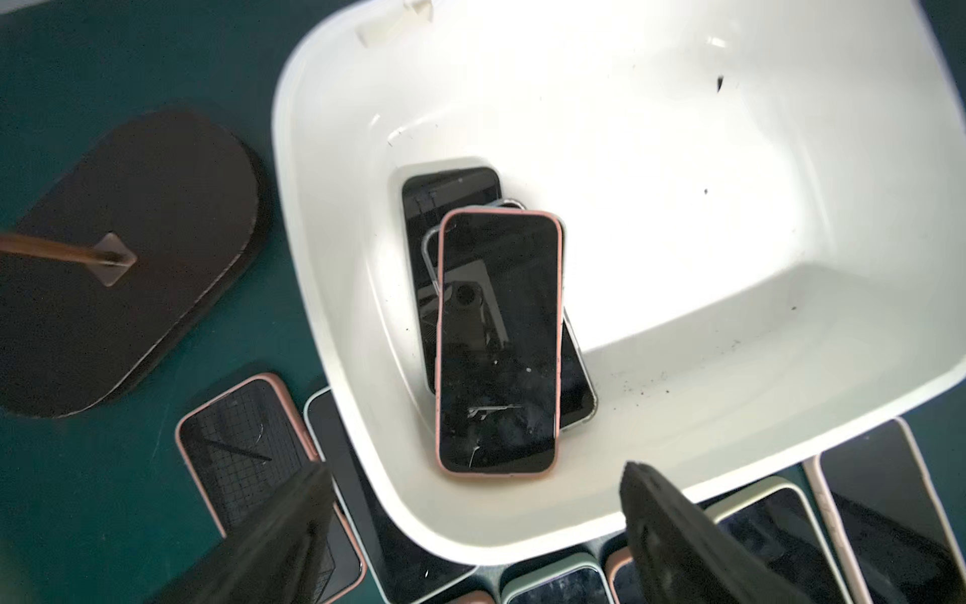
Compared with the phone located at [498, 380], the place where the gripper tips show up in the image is lower.
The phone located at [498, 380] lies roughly 107 mm from the fingertips.
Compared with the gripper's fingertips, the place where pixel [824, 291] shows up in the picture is higher.
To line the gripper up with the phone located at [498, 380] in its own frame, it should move 12 mm to the right and 47 mm down.
